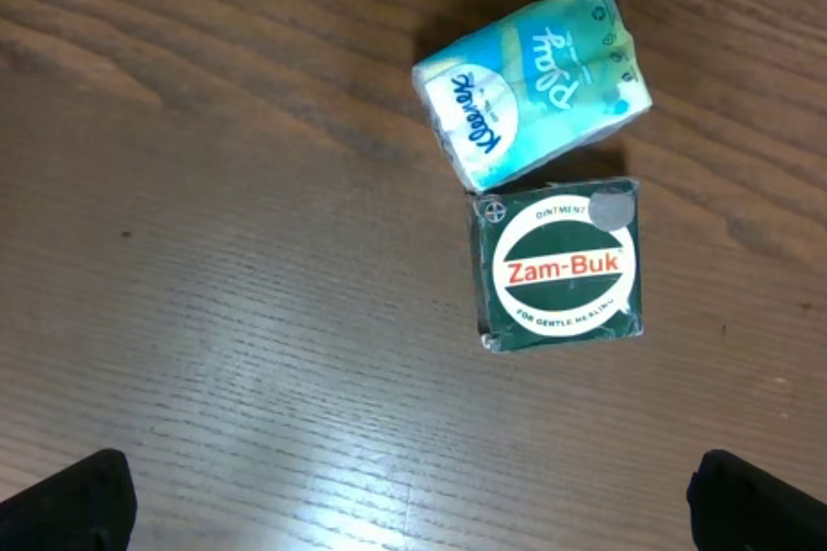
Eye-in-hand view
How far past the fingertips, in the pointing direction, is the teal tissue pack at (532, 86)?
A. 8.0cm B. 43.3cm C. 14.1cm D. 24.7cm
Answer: C
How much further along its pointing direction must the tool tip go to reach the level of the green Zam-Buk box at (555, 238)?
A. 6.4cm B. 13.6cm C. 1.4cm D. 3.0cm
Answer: B
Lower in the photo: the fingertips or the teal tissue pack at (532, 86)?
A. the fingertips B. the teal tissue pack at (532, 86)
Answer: A
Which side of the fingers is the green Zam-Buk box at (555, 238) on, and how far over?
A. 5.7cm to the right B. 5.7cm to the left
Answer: A
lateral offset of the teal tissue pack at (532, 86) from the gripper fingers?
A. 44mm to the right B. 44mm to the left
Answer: A
